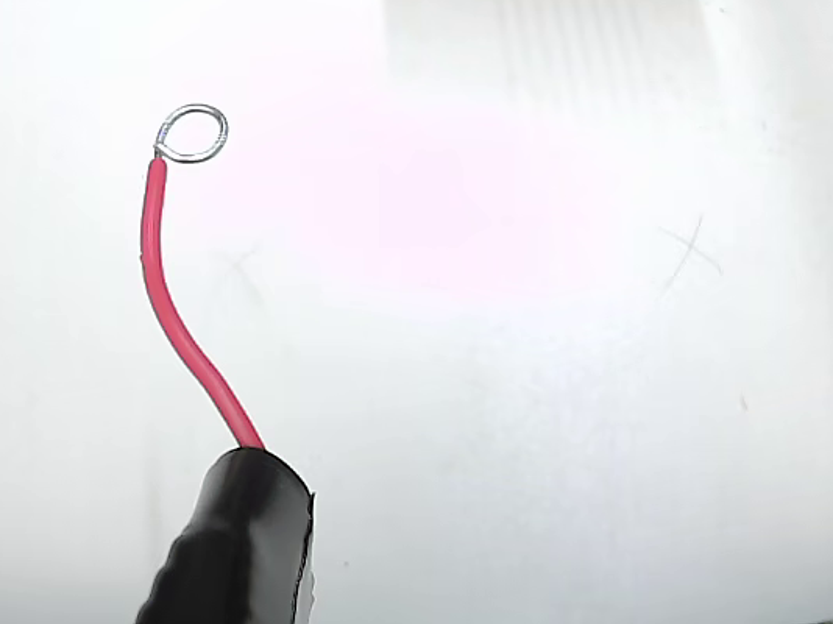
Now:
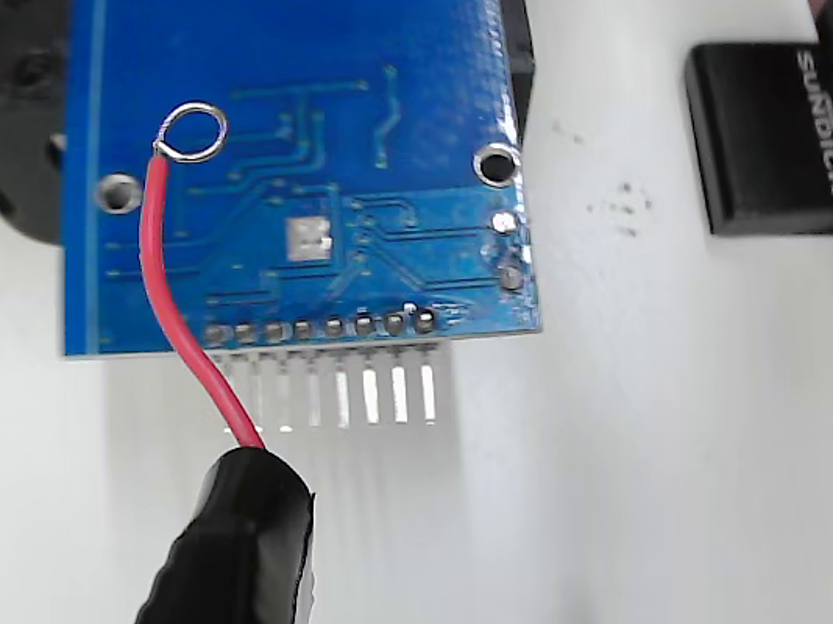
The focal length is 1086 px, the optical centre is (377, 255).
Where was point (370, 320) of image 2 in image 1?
out of view
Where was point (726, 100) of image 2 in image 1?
out of view
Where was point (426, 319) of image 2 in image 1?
out of view
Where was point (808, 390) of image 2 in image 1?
out of view
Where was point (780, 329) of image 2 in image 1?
out of view
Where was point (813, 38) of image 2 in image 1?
out of view
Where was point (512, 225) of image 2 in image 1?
out of view
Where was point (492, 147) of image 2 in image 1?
out of view
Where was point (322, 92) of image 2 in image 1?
out of view
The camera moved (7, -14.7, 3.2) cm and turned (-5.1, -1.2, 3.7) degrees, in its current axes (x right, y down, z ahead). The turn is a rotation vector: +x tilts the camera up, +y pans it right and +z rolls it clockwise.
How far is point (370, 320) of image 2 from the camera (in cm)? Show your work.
Match in image 1: out of view, so can't triangulate
Depth by eye ≈ 18.9 cm
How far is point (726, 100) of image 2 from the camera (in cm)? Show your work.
Match in image 1: out of view, so can't triangulate
Depth by eye ≈ 27.2 cm
